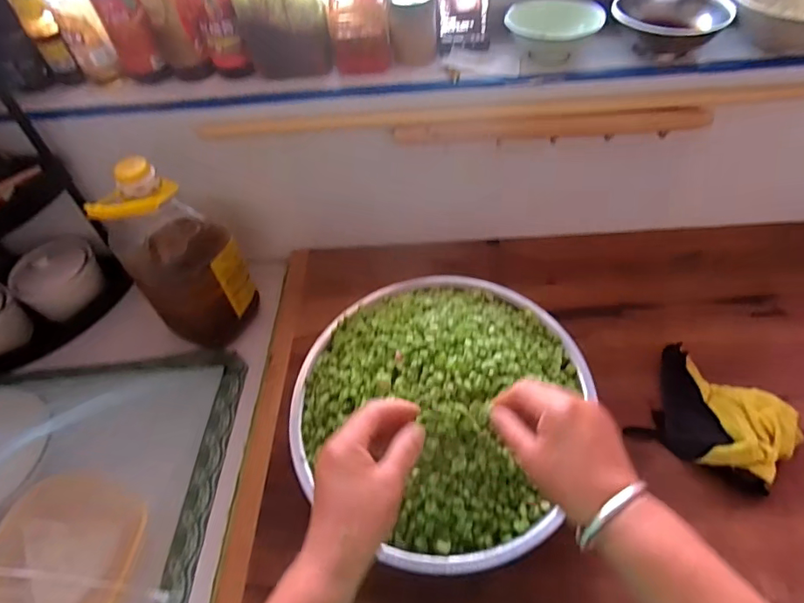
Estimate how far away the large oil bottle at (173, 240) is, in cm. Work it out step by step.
Edge pixels: (112, 170), (240, 334)
Actual size: about 30.3 cm
Size in pixels = sqrt((240 - 112)^2 + (334 - 170)^2) = 208 px
Focal length: about 500 px
Distance = focal length * actual size / size in pixels = 500 * 30.3 / 208 = 72.8 cm
